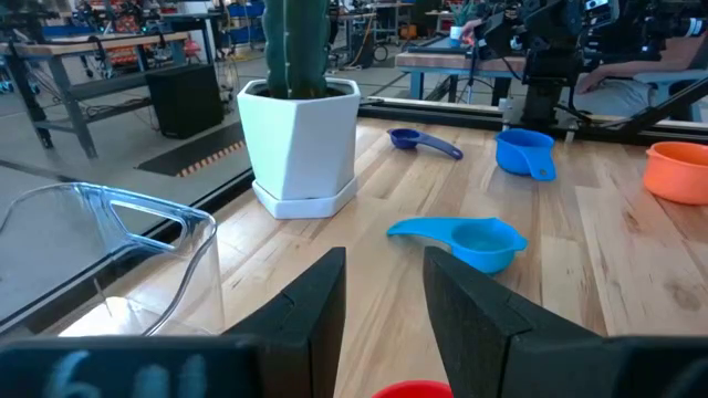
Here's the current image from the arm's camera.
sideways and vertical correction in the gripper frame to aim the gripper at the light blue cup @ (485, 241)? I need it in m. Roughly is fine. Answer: 0.12 metres to the right, then 0.10 metres down.
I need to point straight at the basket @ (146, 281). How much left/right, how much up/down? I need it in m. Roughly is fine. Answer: 0.21 metres to the left, then 0.13 metres down.
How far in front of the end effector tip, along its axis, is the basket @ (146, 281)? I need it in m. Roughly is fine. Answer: 0.19 metres.
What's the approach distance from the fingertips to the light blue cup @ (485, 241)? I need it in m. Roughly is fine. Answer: 0.22 metres.
